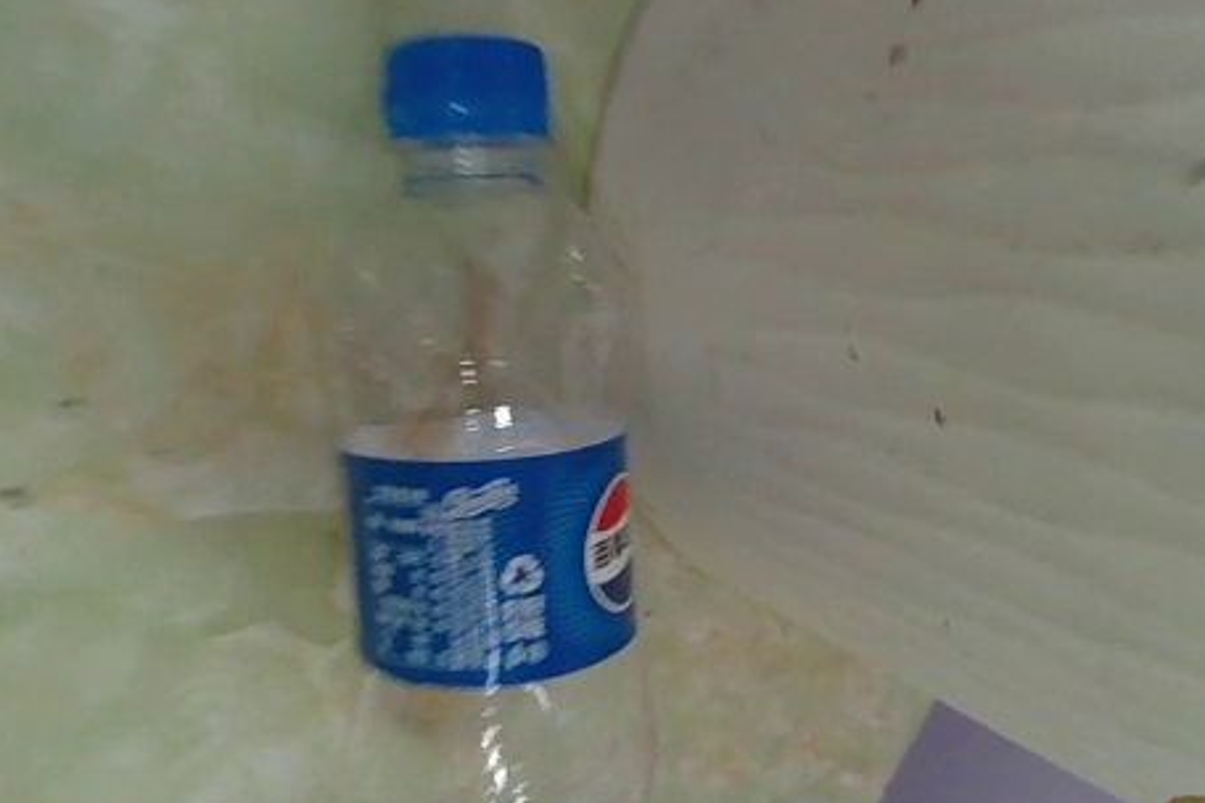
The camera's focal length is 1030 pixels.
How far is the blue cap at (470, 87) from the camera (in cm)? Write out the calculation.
True size ≈ 2.9 cm
Edges: (384, 87), (545, 87)
Size in the image = 545 − 384 = 161 px
Distance from the camera = focal length × true size ÷ size in the image = 1030 × 2.9 ÷ 161 = 18.6 cm
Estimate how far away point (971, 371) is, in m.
0.170
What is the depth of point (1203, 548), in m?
0.147
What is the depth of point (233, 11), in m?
0.179
